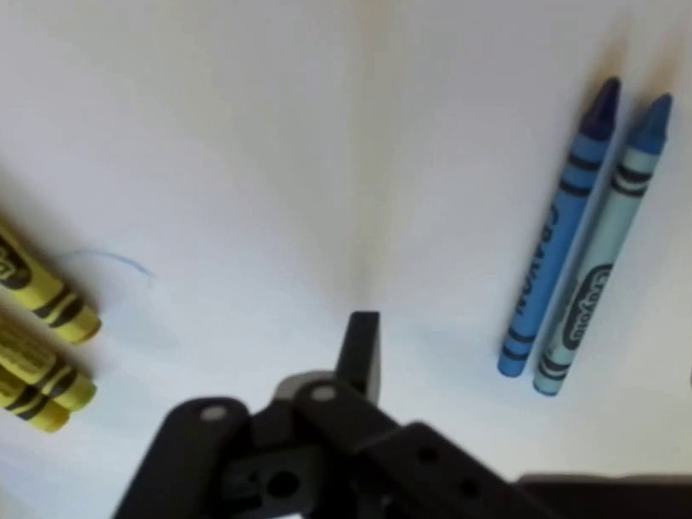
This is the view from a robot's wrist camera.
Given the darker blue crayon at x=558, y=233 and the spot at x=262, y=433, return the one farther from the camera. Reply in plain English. The darker blue crayon at x=558, y=233 is deeper.
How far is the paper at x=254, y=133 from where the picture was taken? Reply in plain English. It's about 13.5 centimetres away.
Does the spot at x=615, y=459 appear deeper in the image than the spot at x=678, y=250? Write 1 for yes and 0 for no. 1
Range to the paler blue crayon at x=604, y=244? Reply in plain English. It's roughly 15.2 centimetres from the lens.
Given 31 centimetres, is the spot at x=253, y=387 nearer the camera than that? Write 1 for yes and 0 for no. 1
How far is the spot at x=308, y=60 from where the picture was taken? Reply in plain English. The camera is 12.8 centimetres from the spot at x=308, y=60.
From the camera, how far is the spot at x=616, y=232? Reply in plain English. Depth: 15.0 centimetres.
